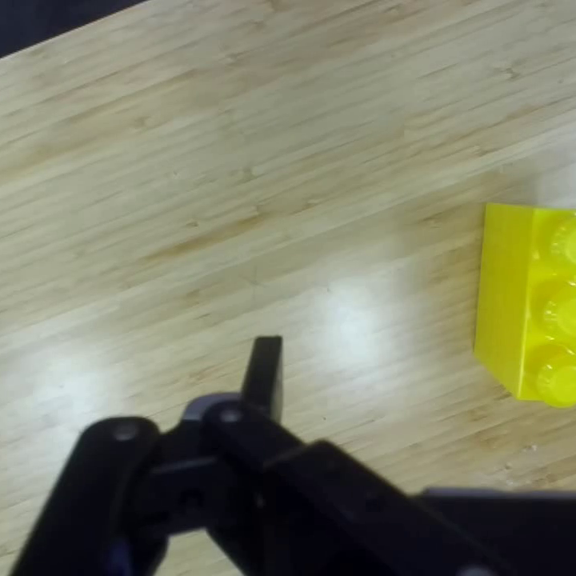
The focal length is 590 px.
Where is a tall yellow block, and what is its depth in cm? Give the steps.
Position in the image: (544, 245)
Edge pixels: (531, 399), (548, 209)
Size in pixels = √((548 − 531)² + (399 − 209)²) = 191 px
Physical size ≈ 9.4 cm
Distance from the camera = focal length × physical size ÷ size in pixels = 590 × 9.4 ÷ 191 = 29.0 cm
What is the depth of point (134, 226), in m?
0.350
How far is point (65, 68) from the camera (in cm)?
33.3
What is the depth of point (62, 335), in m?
0.361
